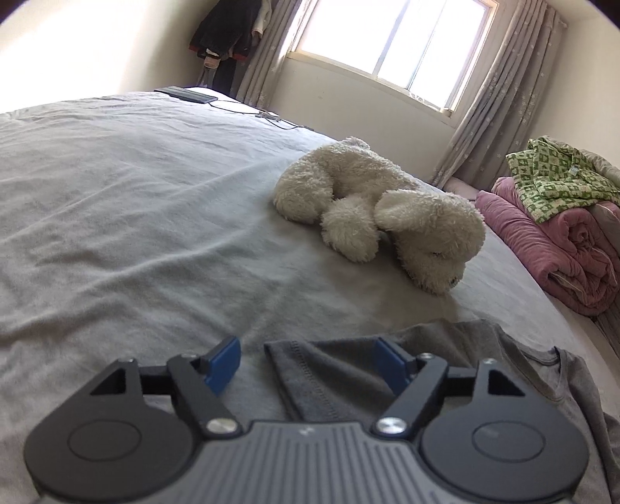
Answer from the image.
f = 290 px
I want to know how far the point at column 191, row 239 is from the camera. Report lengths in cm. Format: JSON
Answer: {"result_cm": 23.1}
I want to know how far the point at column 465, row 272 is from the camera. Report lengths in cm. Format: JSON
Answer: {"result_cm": 44.1}
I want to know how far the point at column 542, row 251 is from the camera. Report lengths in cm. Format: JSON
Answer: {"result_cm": 67.1}
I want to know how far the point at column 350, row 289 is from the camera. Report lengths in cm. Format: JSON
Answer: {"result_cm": 26.2}
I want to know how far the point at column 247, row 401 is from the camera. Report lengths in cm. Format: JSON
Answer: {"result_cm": 14.1}
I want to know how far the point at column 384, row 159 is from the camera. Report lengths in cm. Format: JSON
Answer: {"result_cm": 37.8}
